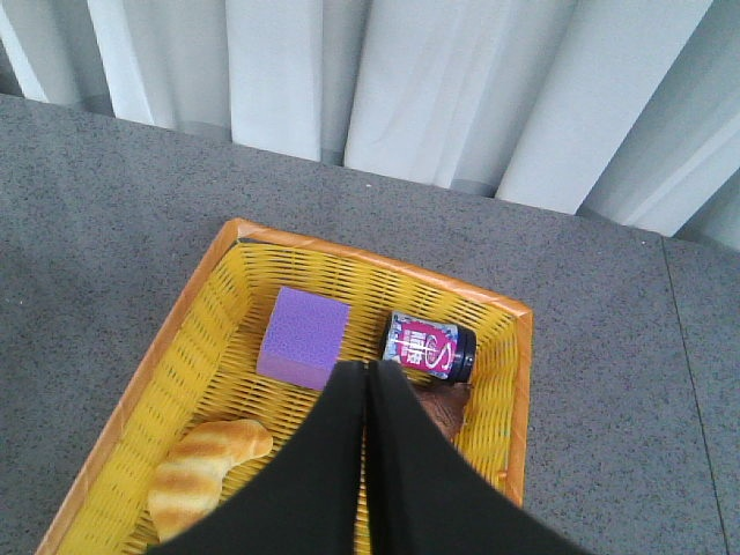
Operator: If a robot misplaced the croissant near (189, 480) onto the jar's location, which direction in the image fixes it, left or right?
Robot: left
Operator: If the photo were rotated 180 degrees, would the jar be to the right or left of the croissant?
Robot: left
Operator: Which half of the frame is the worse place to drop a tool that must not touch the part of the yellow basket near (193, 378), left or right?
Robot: left
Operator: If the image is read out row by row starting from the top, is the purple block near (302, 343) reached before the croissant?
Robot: yes
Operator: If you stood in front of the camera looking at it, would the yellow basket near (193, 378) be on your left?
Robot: no
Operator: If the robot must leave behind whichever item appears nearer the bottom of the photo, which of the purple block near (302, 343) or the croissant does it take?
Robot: the purple block
